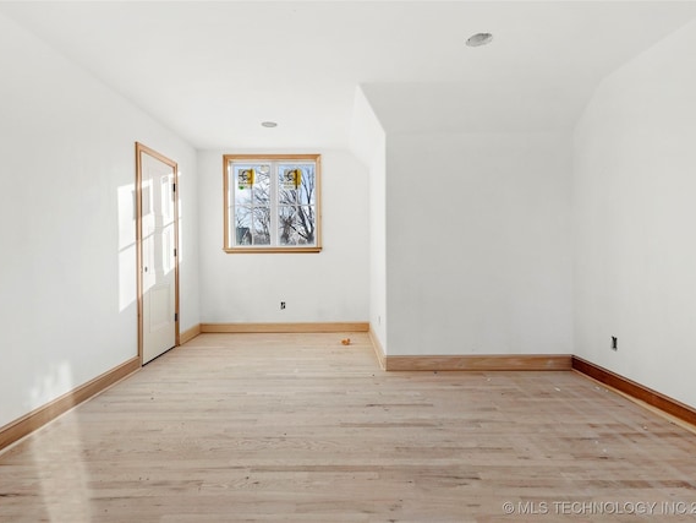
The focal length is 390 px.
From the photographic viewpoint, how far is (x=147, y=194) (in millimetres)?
3685

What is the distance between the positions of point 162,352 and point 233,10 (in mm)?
3247

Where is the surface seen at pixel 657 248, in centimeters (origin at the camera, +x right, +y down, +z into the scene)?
(198, -9, 260)

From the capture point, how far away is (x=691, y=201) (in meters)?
2.36

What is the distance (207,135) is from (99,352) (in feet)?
8.48

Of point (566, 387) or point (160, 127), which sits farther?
point (160, 127)

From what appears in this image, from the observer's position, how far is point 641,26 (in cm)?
235

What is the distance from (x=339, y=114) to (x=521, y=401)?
286 centimetres

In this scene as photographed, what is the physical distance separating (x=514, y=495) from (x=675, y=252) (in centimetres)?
183

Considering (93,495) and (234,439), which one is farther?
(234,439)

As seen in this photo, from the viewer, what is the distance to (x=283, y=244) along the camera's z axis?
5.19m

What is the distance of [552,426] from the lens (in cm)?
235

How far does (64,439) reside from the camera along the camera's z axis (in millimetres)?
2159

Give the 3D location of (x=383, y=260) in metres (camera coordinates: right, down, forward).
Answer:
(0.32, -0.01, 3.65)

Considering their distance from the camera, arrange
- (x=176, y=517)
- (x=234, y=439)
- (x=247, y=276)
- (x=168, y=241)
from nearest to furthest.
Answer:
(x=176, y=517), (x=234, y=439), (x=168, y=241), (x=247, y=276)

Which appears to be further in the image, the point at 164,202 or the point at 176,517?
the point at 164,202

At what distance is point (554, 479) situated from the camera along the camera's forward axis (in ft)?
5.91

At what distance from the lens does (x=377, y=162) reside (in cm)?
414

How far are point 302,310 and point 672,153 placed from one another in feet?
12.8

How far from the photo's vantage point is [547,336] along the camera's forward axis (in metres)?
3.52

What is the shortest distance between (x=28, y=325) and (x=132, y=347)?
1.25 m

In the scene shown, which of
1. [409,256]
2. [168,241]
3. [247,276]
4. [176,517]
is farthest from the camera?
[247,276]

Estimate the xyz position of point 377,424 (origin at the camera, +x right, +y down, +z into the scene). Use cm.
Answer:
(17, 98, 237)
